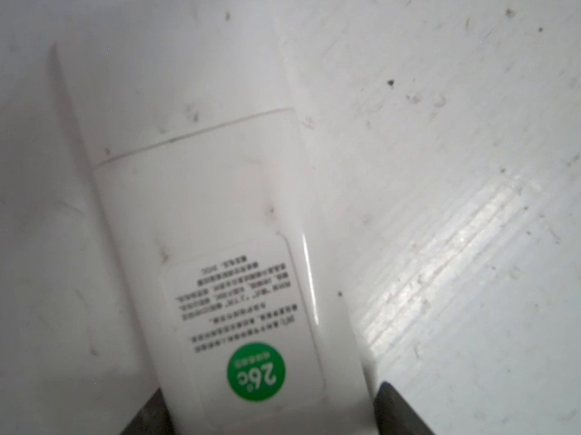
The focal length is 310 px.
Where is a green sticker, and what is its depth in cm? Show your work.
Position in the image: (255, 367)
Edge pixels: (256, 342), (256, 401)
Apparent size = 401 − 342 = 59 px
True size ≈ 1.4 cm
Depth = focal length × true size ÷ apparent size = 310 × 1.4 ÷ 59 = 7.4 cm
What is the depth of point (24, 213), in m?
0.091
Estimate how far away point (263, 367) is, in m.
0.079
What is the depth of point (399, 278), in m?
0.094
